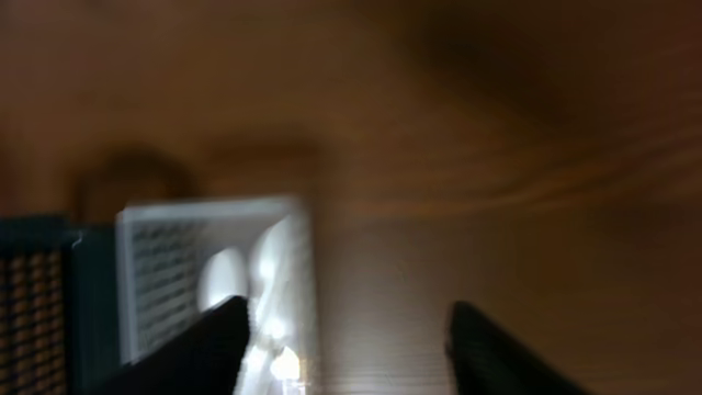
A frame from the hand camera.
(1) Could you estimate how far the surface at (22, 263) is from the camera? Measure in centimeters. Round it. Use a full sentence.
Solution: The distance from the camera to the surface at (22, 263) is 30 cm.
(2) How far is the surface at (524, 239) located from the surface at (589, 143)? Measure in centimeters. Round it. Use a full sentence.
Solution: A straight line from the surface at (524, 239) to the surface at (589, 143) would be 10 cm long.
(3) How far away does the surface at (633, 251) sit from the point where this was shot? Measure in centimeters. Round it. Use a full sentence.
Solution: Along the camera's viewing axis, the surface at (633, 251) is 30 cm out.
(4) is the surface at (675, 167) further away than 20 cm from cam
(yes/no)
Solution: Yes
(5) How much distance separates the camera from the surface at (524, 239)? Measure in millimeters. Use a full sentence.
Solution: The surface at (524, 239) lies at roughly 312 mm from the camera.
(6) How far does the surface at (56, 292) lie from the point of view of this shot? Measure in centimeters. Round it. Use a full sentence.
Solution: The estimated depth of the surface at (56, 292) from the camera is 32 cm.
